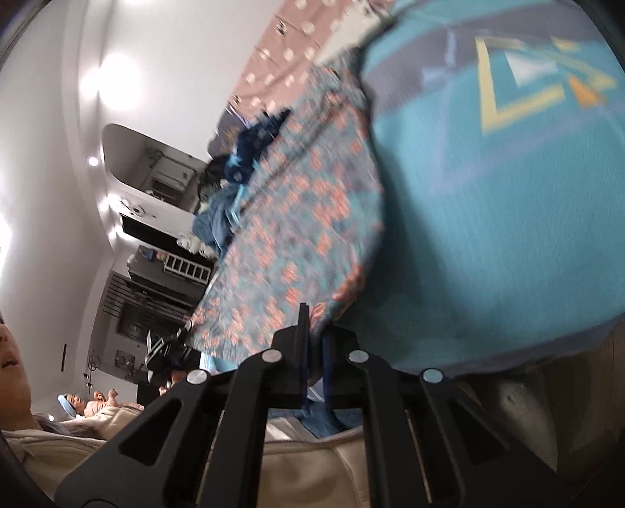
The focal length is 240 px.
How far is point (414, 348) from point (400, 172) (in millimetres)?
128

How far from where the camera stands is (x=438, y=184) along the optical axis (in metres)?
0.137

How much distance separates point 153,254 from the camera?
4092 mm

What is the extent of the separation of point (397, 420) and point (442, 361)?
0.224 feet

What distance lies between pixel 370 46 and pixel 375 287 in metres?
0.454

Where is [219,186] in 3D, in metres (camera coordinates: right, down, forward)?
(-0.657, -0.434, 1.572)

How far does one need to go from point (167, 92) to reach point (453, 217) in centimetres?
222.7

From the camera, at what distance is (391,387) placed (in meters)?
0.062

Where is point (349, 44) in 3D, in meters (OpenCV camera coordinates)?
(0.075, -0.417, 0.355)

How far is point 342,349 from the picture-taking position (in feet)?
0.293

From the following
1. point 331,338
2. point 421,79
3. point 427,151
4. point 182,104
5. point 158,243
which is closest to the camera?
point 331,338

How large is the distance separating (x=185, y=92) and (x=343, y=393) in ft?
7.033

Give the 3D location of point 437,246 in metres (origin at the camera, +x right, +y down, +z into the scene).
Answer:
(0.071, -0.001, 0.123)

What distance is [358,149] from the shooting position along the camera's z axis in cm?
21.7

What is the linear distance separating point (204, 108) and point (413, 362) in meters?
2.097

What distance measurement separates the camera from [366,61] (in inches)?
12.50

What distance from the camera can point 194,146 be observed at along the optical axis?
1961 millimetres

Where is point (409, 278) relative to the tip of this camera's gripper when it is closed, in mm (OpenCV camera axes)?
(56, -18, 4)

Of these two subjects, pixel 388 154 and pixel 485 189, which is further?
pixel 388 154

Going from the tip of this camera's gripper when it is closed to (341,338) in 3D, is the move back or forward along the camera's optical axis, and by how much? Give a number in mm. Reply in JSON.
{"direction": "back", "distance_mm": 33}

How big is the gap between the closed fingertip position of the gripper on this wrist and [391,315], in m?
0.047

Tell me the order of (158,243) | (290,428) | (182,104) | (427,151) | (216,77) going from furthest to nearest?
(158,243), (182,104), (216,77), (290,428), (427,151)

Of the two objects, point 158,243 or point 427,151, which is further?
point 158,243

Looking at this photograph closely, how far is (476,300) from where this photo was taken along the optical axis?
93 mm

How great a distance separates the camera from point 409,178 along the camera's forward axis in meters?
0.162

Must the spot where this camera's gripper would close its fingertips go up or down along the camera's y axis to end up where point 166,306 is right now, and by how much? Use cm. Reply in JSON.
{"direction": "down", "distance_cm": 126.1}

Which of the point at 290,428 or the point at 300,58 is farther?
the point at 300,58
